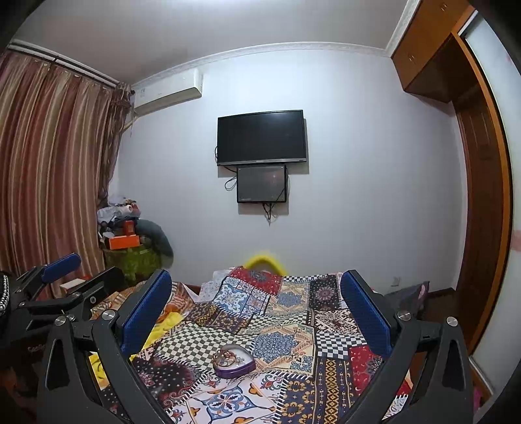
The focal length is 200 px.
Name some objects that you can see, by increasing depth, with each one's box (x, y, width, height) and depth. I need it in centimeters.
1. patchwork blanket: [133, 267, 249, 157], 36.9 cm
2. purple heart-shaped box: [213, 344, 43, 35], 39.5 cm
3. orange box: [108, 235, 32, 15], 138.5 cm
4. black flat-screen television: [217, 110, 90, 55], 151.3 cm
5. white air conditioner: [134, 68, 68, 48], 157.9 cm
6. yellow curved object: [243, 253, 44, 23], 164.8 cm

